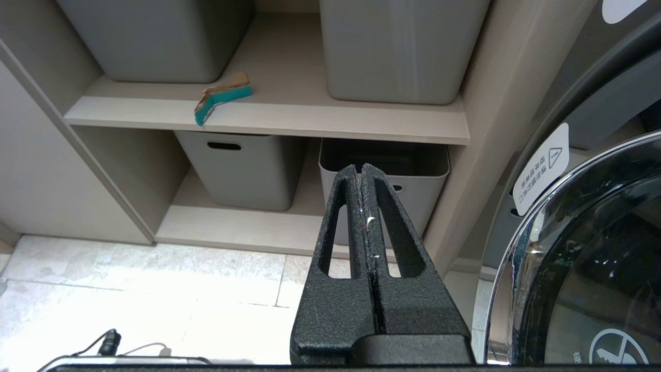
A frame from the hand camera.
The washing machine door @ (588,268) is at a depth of 10.9 inches.
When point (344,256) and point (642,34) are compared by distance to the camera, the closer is point (642,34).
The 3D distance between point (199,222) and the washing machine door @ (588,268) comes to 34.7 inches.
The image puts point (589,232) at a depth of 10.8 inches.
